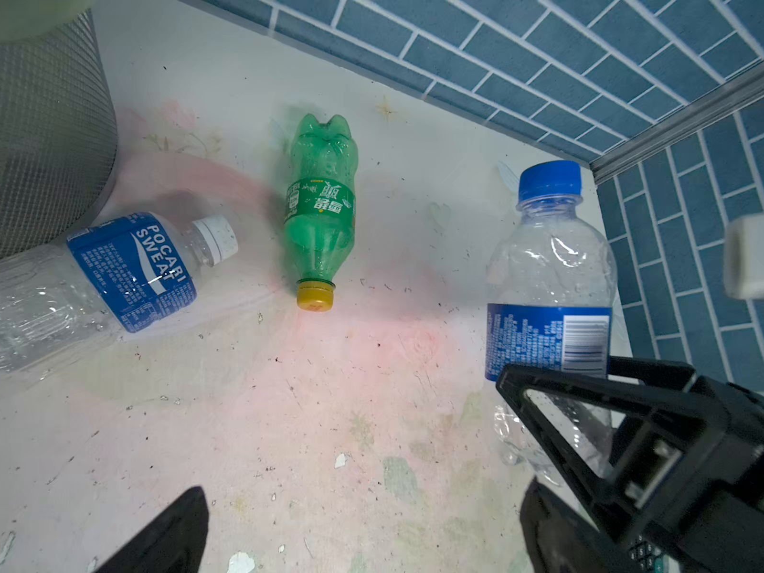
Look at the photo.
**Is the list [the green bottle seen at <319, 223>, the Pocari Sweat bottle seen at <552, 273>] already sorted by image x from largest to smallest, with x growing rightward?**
no

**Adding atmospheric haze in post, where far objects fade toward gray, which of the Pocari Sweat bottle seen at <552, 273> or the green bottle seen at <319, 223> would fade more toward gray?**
the green bottle

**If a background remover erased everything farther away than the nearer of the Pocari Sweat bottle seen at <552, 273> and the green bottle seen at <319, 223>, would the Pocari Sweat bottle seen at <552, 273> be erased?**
no

